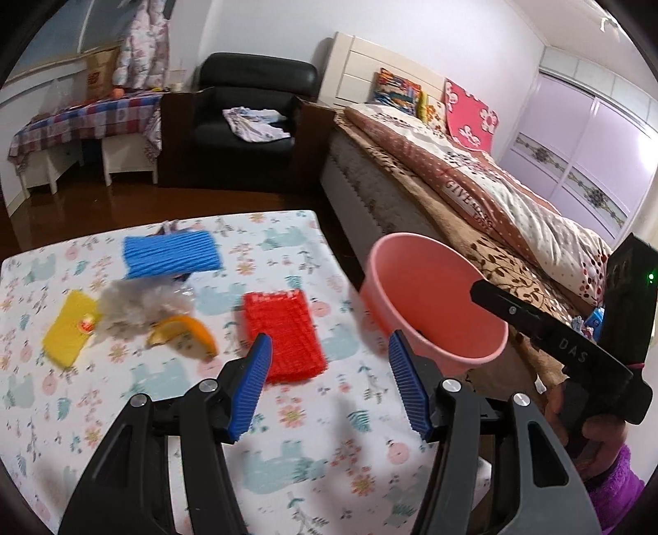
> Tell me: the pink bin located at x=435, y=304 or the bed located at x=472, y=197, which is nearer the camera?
The pink bin.
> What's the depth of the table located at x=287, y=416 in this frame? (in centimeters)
About 17.9 cm.
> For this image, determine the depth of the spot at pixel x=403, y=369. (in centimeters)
About 9.4 cm.
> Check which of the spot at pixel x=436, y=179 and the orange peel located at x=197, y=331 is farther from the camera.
The spot at pixel x=436, y=179.
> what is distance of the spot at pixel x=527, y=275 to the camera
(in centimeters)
About 45.9 cm.
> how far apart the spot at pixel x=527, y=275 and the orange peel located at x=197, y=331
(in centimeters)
About 63.5 cm.
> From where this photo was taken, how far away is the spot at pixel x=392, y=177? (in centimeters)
About 75.4 cm.
